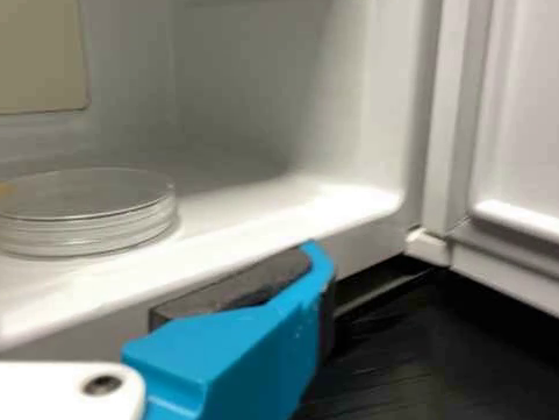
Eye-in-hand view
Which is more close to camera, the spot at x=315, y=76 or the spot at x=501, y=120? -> spot at x=501, y=120
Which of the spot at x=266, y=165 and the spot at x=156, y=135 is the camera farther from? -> spot at x=156, y=135
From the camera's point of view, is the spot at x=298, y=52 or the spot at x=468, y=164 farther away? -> spot at x=298, y=52
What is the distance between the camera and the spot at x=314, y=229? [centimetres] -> 28.9
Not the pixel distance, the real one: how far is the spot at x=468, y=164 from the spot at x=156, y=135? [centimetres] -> 31.0
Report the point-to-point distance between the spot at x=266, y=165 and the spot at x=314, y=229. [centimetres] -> 14.5
